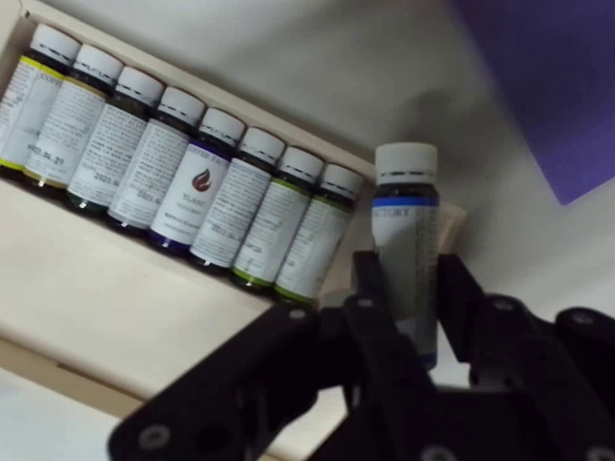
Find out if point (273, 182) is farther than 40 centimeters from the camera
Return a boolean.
false
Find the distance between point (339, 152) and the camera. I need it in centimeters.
25.6
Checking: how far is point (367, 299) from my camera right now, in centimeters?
12.8
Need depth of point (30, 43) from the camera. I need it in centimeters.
25.5
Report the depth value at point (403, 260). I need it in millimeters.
168
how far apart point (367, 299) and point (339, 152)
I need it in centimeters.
14.2
